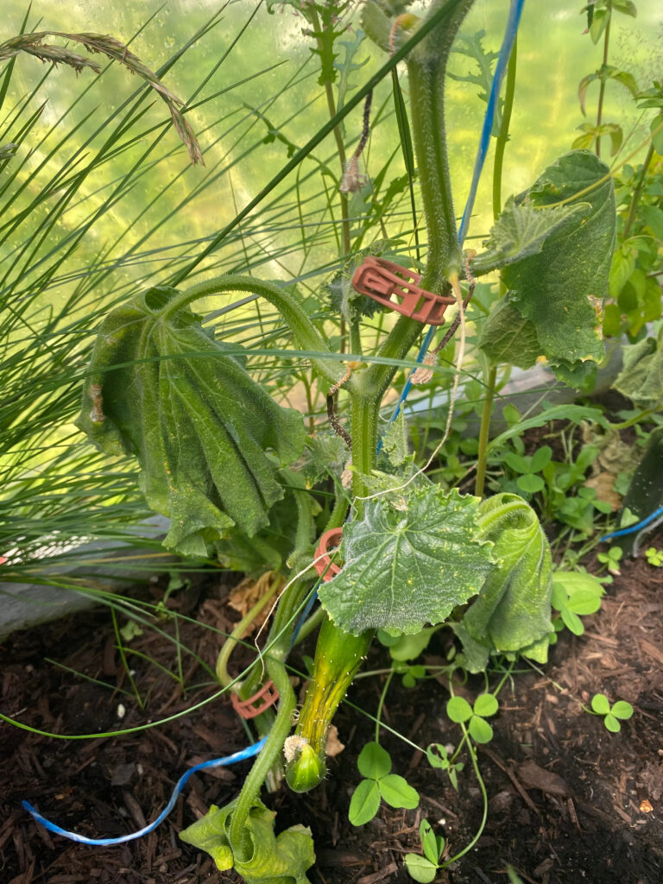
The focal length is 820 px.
Question: The blue plastic cord at (163, 812) farther than the plastic trellis clip at (400, 291) by?
(A) 12.0cm
(B) 25.6cm
Answer: (A)

Question: Distance from the young cucumber fruit at (323, 703) to the plastic trellis clip at (400, 291)?
(A) 23.2cm
(B) 77.7cm
(C) 42.5cm
Answer: (A)

Question: the depth at the large green leaf at (187, 419)?
(A) 227.4cm
(B) 131.1cm
(C) 75.5cm
(D) 43.5cm
Answer: (D)

Question: How far is the young cucumber fruit at (323, 703) from where the picture was taken?
(A) 25.6cm
(B) 45.8cm
(C) 81.8cm
Answer: (B)

Question: Tell me the distance from the camera to the spot at pixel (628, 724).
(A) 51.8cm
(B) 78.5cm
(C) 119.0cm
Answer: (A)

Question: For this image, is the spot at pixel (211, 722) less than 100cm away from the camera?
(A) No
(B) Yes
Answer: (B)

Question: What distance is there between the large green leaf at (187, 419) and the blue plastic cord at (163, 812)?
(A) 111.4cm
(B) 67.5cm
(C) 24.7cm
(D) 40.9cm
Answer: (C)

